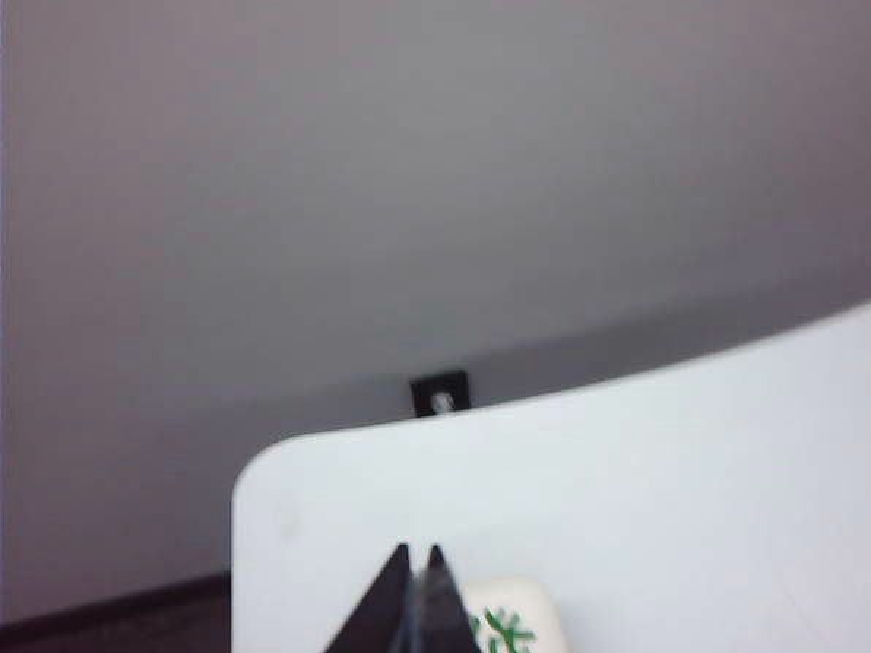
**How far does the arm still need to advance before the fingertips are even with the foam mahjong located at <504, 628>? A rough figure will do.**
16 centimeters

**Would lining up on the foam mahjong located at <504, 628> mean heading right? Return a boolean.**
true

